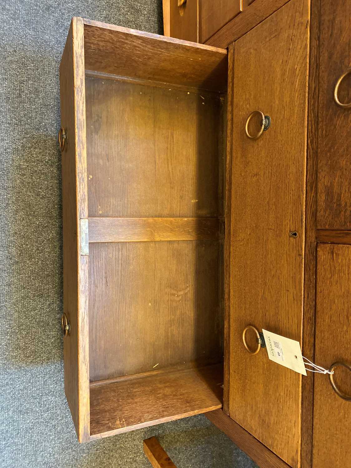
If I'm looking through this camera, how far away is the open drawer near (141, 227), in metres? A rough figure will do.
1.07 metres

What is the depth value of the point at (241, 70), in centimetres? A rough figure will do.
89 centimetres

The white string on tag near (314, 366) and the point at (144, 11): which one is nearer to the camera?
The white string on tag near (314, 366)

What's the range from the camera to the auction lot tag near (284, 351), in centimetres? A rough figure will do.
80 centimetres

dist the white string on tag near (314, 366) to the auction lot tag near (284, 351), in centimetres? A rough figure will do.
6 centimetres

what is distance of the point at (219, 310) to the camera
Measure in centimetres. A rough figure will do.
118 centimetres

